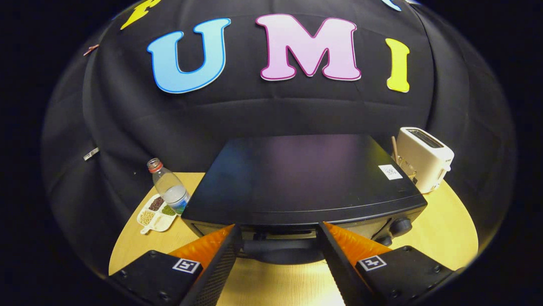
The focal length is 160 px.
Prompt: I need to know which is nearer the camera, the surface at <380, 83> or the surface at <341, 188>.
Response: the surface at <341, 188>

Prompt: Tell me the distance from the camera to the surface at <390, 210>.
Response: around 0.15 m

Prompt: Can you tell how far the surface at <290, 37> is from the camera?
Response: around 0.41 m

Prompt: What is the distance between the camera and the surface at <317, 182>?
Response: around 0.21 m

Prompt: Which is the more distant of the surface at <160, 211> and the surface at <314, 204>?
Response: the surface at <160, 211>

